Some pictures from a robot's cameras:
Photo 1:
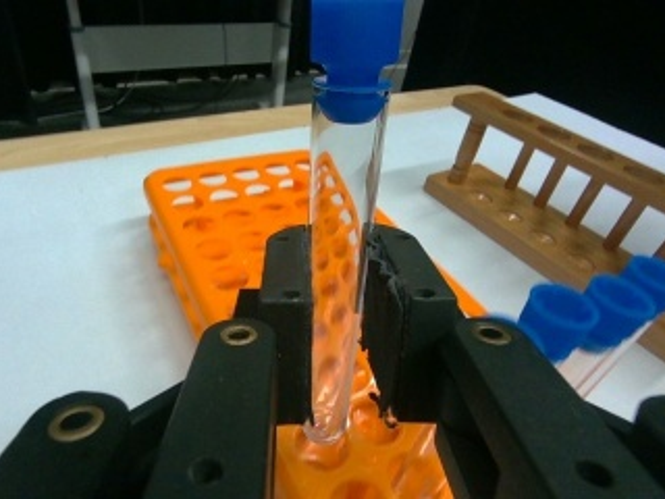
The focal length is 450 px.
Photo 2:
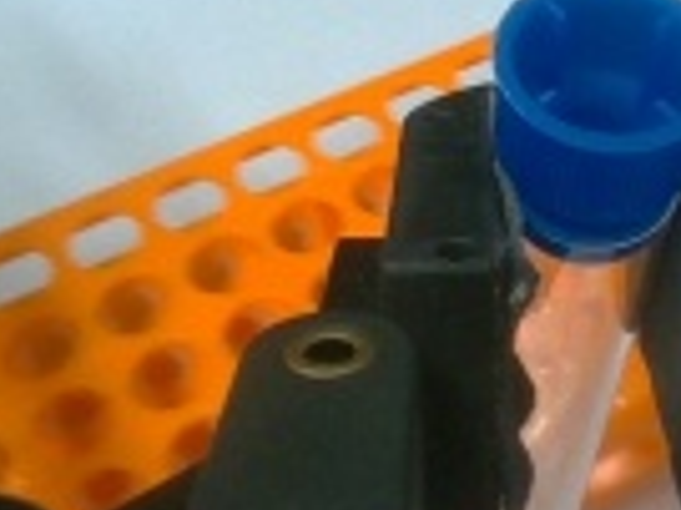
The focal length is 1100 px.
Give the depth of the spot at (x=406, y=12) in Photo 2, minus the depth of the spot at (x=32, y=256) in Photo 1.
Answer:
133 millimetres.
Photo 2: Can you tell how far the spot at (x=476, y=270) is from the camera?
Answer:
Roughly 72 millimetres.
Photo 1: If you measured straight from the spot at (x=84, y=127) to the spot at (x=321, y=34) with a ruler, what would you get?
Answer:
Roughly 1864 millimetres.
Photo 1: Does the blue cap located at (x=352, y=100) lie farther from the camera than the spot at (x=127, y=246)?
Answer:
No.
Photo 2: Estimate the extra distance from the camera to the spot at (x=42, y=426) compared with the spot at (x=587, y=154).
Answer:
Roughly 186 millimetres.
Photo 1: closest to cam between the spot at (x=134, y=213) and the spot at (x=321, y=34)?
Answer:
The spot at (x=321, y=34).
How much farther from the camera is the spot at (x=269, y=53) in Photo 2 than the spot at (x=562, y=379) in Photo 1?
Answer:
325 millimetres.
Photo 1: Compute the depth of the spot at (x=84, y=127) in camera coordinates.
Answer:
Roughly 1622 millimetres.
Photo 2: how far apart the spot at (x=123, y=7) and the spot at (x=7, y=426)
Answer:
Roughly 209 millimetres.
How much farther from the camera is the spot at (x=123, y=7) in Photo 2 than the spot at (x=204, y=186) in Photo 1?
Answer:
145 millimetres.
